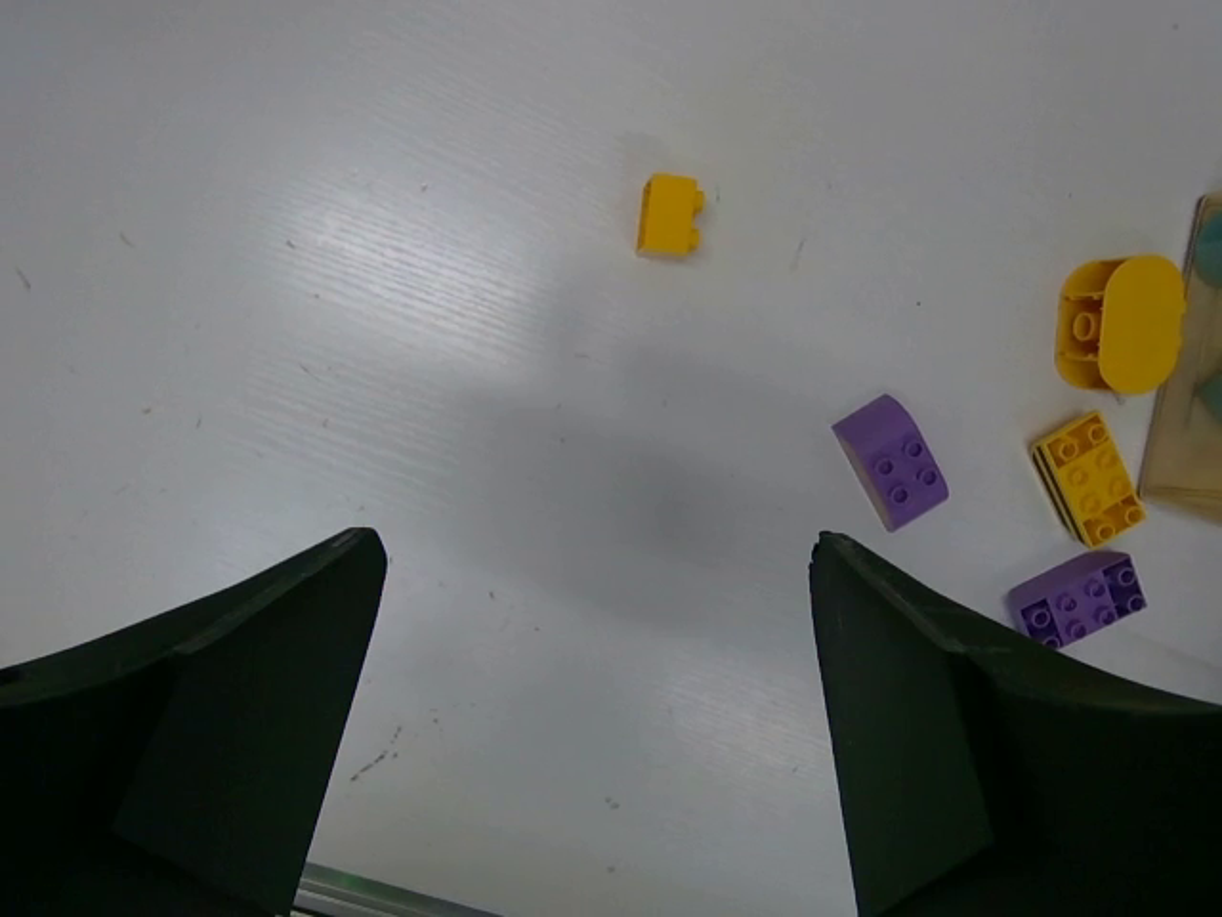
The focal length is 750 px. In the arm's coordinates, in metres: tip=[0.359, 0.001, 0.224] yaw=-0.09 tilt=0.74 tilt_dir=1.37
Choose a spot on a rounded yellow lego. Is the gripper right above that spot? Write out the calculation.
Rounded yellow lego: pixel (1121, 306)
Going straight down, the gripper lands at: (556, 437)
Offset right in the image ≈ 0.254 m
Offset up in the image ≈ 0.061 m
Image right, in the arm's axes = (cos(yaw), sin(yaw)) = (cos(-0.09), sin(-0.09)) = (0.996, -0.090)
Image up, in the arm's axes = (-sin(yaw), cos(yaw)) = (0.090, 0.996)
Move = offset right * image right + offset up * image up = 0.254 * (0.996, -0.090) + 0.061 * (0.090, 0.996) = (0.258, 0.038) m
Target = tip + move = (0.359, 0.001) + (0.258, 0.038) = (0.617, 0.039) m
Distance to move = sqrt(0.258^2 + 0.038^2) = 0.261 m
Lined up (within 0.02 m)? 0.261 >= 0.02, so no
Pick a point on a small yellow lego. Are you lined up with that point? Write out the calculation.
Small yellow lego: pixel (673, 199)
Going straight down, the gripper lands at: (556, 437)
Offset right in the image ≈ 0.048 m
Offset up in the image ≈ 0.103 m
Image right, in the arm's axes = (cos(yaw), sin(yaw)) = (cos(-0.09), sin(-0.09)) = (0.996, -0.090)
Image up, in the arm's axes = (-sin(yaw), cos(yaw)) = (0.090, 0.996)
Move = offset right * image right + offset up * image up = 0.048 * (0.996, -0.090) + 0.103 * (0.090, 0.996) = (0.057, 0.098) m
Target = tip + move = (0.359, 0.001) + (0.057, 0.098) = (0.416, 0.099) m
Distance to move = sqrt(0.057^2 + 0.098^2) = 0.113 m
Lined up (within 0.02 m)? 0.113 >= 0.02, so no
